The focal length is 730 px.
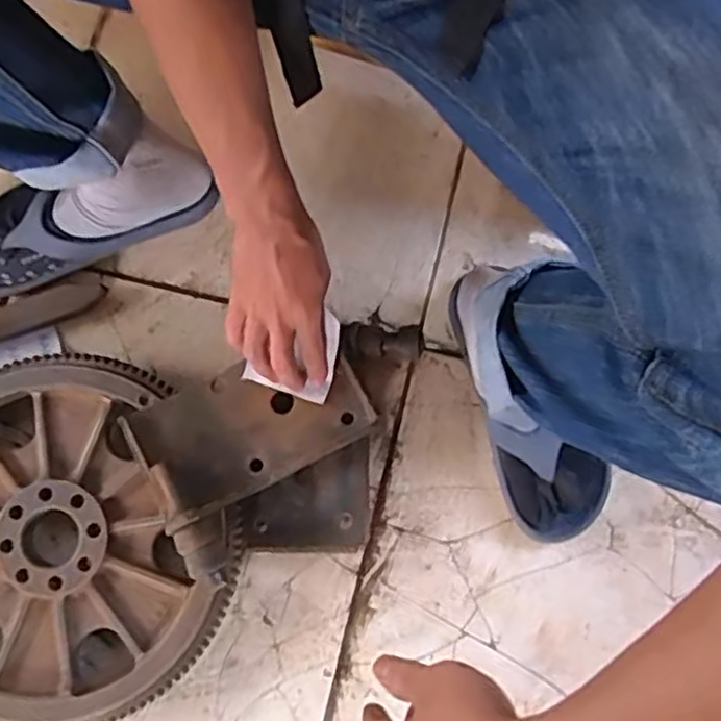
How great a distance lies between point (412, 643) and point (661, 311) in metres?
0.471

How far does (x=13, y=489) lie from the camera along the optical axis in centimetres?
64.5

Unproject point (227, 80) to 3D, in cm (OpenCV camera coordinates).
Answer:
(-8.0, -16.8, 43.7)

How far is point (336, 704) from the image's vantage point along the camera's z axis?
0.649 metres

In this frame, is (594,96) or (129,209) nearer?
(594,96)

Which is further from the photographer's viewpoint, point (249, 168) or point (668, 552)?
point (668, 552)

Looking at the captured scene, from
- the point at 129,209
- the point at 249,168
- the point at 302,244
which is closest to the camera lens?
the point at 249,168

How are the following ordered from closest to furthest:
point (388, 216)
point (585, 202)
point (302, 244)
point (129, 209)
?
point (585, 202) → point (302, 244) → point (129, 209) → point (388, 216)

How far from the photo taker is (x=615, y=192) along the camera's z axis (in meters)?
0.314

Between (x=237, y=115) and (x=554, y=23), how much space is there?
19.8 centimetres

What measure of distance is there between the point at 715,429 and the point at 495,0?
0.260 metres

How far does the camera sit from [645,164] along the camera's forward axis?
0.304 meters

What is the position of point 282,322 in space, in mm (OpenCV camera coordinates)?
(-61, -30, 570)

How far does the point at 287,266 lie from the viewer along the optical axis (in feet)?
1.797

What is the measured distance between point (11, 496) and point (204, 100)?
1.331ft

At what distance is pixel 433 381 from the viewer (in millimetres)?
686

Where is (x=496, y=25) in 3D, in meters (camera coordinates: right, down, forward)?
(0.074, -0.182, 0.395)

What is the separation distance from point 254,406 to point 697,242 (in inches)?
17.02

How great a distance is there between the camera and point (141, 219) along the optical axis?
660mm

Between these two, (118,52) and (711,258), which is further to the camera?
(118,52)

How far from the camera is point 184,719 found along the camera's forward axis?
65.1 centimetres

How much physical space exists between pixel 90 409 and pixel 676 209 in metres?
0.540

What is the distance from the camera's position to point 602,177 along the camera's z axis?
1.068 ft
